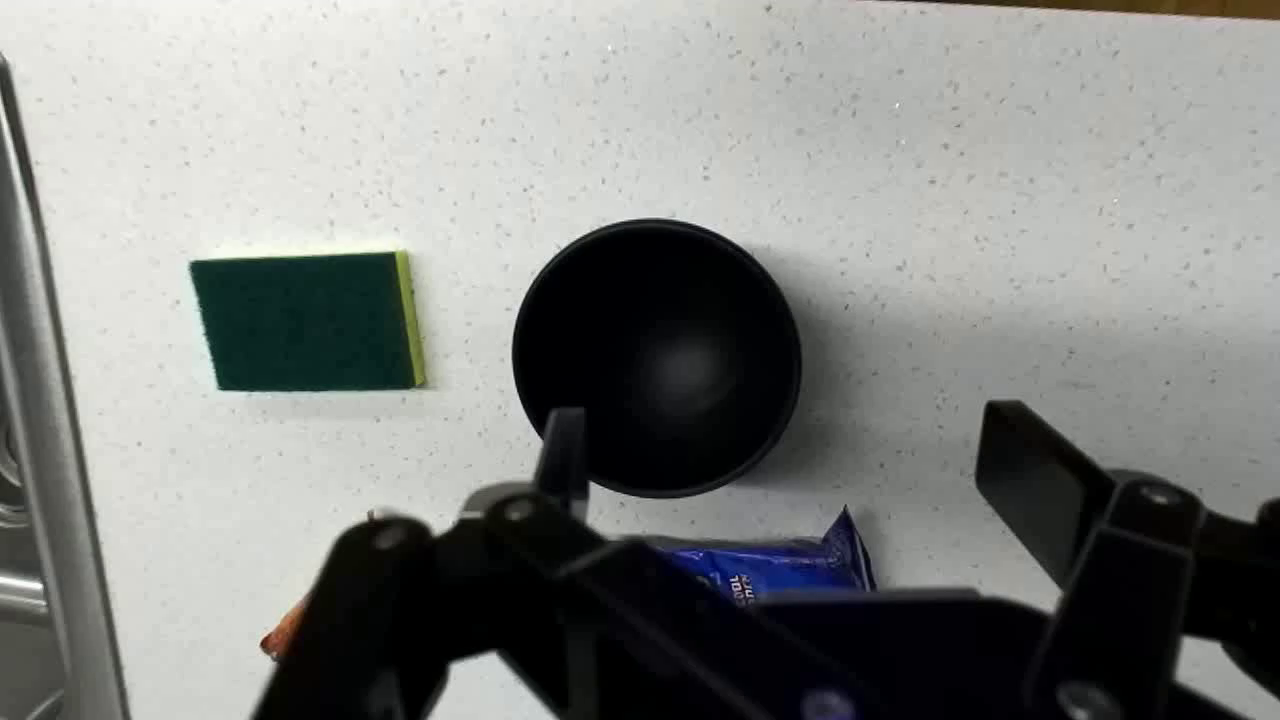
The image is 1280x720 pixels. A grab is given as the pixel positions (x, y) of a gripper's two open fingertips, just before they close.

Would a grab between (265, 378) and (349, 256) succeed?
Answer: No

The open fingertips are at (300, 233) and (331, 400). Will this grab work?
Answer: Yes

